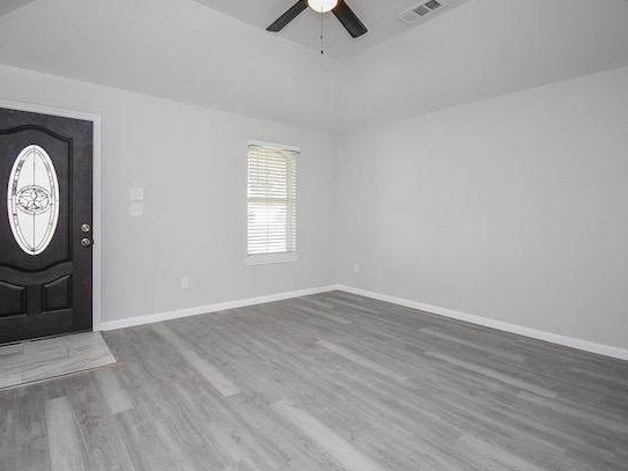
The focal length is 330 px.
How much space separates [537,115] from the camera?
141 inches

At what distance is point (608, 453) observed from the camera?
186 centimetres

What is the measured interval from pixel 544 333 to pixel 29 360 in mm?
4885

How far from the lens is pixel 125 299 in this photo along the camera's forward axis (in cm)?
368

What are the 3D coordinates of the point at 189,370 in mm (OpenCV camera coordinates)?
(-1012, 1092, 2673)

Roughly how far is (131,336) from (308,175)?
11.0ft

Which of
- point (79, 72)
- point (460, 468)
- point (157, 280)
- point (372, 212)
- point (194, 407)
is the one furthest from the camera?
point (372, 212)

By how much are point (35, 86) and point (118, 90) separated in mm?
725

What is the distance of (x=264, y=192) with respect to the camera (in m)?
4.84

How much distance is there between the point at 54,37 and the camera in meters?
2.78

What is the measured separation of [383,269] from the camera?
16.9 feet

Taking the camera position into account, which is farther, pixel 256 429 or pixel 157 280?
pixel 157 280

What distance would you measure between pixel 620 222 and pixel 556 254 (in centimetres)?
57

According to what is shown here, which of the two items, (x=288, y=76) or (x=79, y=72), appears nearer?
(x=79, y=72)

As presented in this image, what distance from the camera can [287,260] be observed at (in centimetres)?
514

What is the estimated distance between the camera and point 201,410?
7.00ft

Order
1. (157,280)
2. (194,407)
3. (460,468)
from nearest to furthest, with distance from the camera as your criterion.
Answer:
(460,468) → (194,407) → (157,280)

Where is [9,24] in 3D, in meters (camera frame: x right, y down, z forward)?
(-2.46, -1.70, 2.58)

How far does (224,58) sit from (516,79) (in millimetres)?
3045

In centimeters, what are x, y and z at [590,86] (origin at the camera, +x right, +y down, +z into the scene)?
(264, -143, 326)

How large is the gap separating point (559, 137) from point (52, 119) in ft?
16.6

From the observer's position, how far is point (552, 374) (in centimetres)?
278

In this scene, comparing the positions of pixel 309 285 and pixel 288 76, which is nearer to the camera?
pixel 288 76
